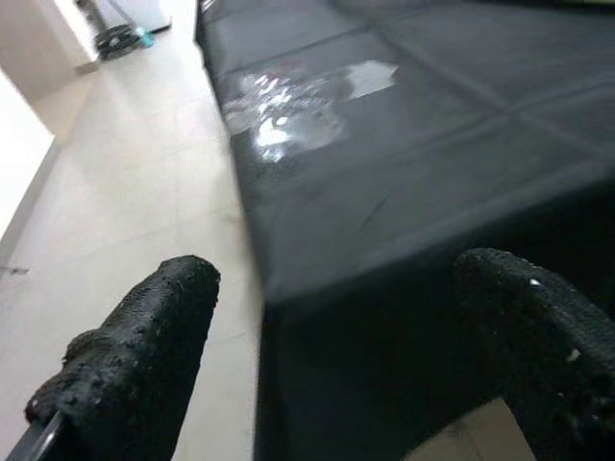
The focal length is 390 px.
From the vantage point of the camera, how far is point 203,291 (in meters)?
0.089

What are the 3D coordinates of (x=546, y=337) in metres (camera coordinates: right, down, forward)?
(0.041, 0.018, 0.067)

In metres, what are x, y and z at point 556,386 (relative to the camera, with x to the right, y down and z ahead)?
(0.040, 0.025, 0.064)

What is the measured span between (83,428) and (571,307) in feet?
0.259

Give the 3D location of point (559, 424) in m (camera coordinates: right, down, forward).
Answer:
(0.040, 0.031, 0.062)

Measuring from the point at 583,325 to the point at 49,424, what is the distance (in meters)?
0.081

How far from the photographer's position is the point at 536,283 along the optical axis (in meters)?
0.076

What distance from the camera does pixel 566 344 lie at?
0.207ft

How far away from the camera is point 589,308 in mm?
67

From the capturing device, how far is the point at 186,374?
0.079 m

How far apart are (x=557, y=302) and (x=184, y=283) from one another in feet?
0.235

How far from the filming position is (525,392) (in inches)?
2.75

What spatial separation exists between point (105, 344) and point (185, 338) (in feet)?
0.058

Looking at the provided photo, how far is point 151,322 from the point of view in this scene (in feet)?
0.221

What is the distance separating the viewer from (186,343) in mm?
78

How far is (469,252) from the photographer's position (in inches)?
3.98
